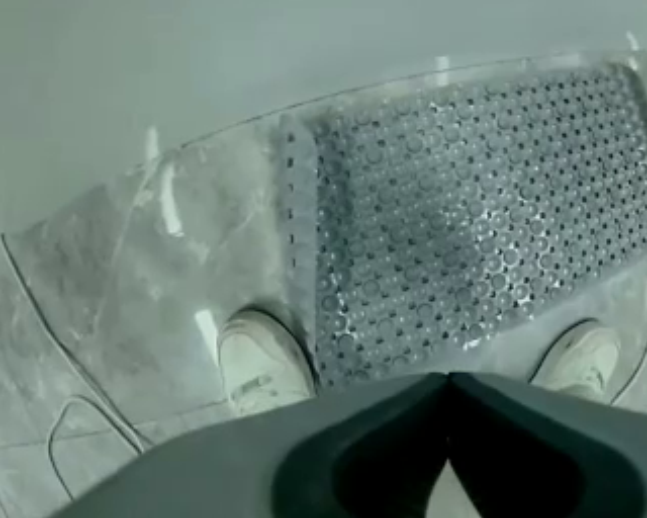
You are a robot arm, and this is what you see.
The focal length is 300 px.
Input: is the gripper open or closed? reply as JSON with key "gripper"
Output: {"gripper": "open"}
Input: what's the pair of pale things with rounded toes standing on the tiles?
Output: A pair of shoes
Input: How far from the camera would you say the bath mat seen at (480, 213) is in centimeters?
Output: That's 37.4 centimetres.
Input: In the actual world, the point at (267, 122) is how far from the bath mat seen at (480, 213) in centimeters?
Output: My estimate is 32.1 centimetres.
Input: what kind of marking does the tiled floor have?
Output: The tiles have a marble-like pattern with pale veins.
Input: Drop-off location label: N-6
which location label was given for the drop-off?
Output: The drop-off location label is N-6.
